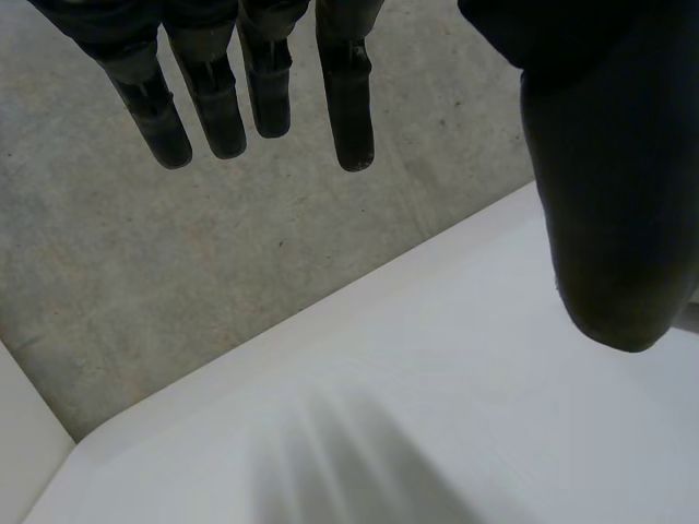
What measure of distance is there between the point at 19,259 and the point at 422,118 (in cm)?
57.6

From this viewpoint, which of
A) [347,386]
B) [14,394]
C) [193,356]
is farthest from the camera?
[193,356]

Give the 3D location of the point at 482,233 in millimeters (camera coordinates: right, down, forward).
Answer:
(175, -44, 572)

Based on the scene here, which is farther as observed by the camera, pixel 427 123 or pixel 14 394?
pixel 427 123

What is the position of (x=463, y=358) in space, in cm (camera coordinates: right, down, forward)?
(8.5, 7.0, 32.3)

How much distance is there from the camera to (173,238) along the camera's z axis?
57.0cm

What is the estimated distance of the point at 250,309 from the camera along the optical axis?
608mm

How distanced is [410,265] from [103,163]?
417 mm

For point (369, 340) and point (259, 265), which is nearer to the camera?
point (369, 340)

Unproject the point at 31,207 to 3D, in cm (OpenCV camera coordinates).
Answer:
(-39.2, -7.1, 52.2)

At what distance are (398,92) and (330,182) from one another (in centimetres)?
17.2

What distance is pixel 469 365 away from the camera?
31.0 cm

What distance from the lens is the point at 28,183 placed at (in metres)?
0.52

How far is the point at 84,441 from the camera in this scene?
535 mm

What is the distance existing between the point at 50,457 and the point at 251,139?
0.46m

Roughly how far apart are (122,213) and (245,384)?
0.919ft

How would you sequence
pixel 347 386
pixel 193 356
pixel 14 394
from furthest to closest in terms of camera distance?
pixel 193 356
pixel 14 394
pixel 347 386

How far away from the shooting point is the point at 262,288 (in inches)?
24.01

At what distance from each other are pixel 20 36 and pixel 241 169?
0.29m

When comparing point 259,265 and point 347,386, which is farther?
point 259,265

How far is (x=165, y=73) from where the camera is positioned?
54.8cm

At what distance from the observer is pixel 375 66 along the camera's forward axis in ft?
2.05

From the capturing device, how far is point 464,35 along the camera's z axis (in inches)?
25.99
